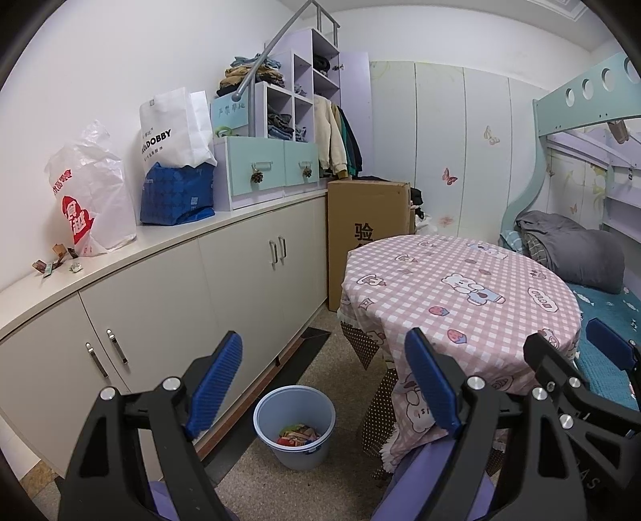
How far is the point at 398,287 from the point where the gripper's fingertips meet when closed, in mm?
327

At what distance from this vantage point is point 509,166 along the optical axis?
1.366 metres

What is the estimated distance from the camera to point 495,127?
129.6 centimetres

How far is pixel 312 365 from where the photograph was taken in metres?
1.179

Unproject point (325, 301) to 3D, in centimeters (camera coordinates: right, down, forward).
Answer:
(2.6, 21.3, 164.4)

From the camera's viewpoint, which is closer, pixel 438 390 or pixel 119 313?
pixel 438 390

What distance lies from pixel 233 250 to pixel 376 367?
86.3 cm

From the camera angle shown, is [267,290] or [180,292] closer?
[180,292]

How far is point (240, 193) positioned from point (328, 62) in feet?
4.851

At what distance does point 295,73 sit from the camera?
1.208 m

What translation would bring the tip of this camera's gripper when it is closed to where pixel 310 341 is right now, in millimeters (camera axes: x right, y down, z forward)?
(-62, 372, 1227)

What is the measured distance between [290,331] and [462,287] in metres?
0.974

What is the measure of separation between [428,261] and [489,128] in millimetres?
1663

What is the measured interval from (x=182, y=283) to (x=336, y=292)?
1.087 meters

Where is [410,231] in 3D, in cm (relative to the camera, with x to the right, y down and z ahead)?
(62.4, -26.1, 164.2)

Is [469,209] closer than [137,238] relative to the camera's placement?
No

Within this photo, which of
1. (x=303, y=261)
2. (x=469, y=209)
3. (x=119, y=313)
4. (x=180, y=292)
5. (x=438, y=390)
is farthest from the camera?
(x=469, y=209)

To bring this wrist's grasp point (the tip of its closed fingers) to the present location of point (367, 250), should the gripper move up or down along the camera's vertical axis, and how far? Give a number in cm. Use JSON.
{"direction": "up", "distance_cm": 8.3}

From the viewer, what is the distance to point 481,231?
1663 mm

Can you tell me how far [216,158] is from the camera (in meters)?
0.825

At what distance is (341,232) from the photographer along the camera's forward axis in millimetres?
1411

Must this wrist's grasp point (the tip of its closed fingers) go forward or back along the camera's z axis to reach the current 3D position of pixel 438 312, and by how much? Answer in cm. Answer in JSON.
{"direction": "forward", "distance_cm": 21.4}

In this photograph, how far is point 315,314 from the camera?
154.8cm

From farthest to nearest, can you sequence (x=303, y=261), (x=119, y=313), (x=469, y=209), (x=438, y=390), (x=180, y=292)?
(x=469, y=209) > (x=303, y=261) > (x=180, y=292) > (x=119, y=313) > (x=438, y=390)

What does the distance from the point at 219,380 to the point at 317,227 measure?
1.303 m

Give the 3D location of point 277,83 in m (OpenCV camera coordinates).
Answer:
(-0.226, -0.942, 0.979)

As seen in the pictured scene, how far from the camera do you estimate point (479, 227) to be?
65.33 inches
